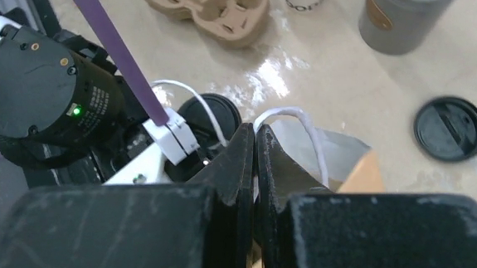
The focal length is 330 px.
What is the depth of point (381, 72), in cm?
50.2
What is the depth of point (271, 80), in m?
0.523
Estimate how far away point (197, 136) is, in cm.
39.5
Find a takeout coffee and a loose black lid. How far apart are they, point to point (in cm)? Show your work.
Takeout coffee: pixel (210, 124), depth ≈ 39.9 cm
Loose black lid: pixel (451, 128), depth ≈ 45.8 cm
Offset in the image plane ≈ 33.2 cm
Depth offset = 45.8 - 39.9 = 5.9 cm
Total distance = √(offset in the image plane² + depth offset²) = √(33.2² + 5.9²) = 33.7 cm
